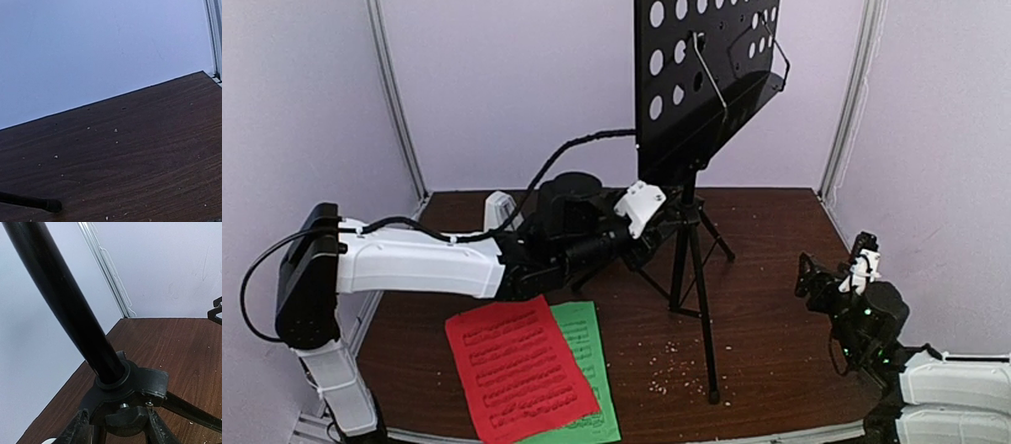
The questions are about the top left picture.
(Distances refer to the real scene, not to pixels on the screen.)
Query: Distance from pixel (133, 52) to pixel (73, 170)? Tell me briefly.
Result: About 27.8 centimetres.
Query: Check whether the distance from the camera to pixel (148, 50) is below 40 centimetres. Return a boolean.
Result: False
Query: Can you estimate how far pixel (127, 47) is from pixel (148, 50)? Tell me briefly.
Result: Around 4.6 centimetres, point to point.
Query: How far away does pixel (127, 47) sit from the point where this was shot? Answer in a sentence.
Result: Its depth is about 54.3 centimetres.
